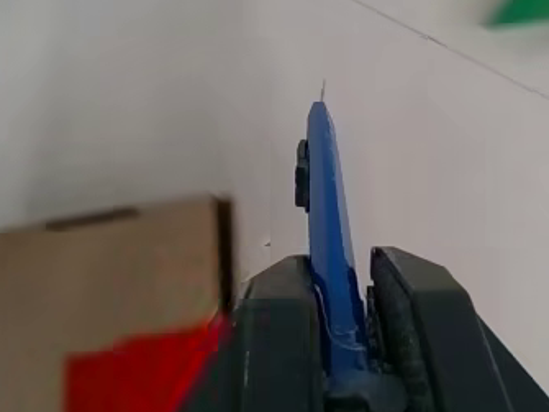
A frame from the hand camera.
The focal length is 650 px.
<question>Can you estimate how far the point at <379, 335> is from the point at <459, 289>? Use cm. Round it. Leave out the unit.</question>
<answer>1</answer>
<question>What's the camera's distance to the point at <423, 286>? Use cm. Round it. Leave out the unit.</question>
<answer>8</answer>
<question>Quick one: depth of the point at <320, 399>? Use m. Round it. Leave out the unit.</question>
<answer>0.06</answer>
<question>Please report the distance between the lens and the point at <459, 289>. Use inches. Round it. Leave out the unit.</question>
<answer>3</answer>
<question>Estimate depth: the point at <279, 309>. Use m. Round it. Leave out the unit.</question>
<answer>0.07</answer>
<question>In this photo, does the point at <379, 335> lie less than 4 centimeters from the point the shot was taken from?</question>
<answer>no</answer>
